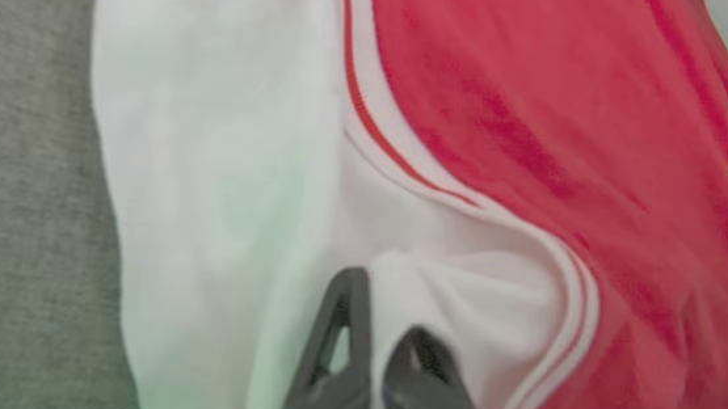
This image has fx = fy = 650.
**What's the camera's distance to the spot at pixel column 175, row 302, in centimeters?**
10.7

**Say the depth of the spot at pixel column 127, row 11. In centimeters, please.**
11.6

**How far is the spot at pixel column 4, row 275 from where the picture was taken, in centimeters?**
9.7

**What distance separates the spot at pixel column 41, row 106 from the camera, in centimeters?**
10.5

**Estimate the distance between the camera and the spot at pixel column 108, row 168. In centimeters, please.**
10.8

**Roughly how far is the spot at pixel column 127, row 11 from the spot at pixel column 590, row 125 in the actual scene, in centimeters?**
15.0

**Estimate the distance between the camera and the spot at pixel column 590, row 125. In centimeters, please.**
21.1

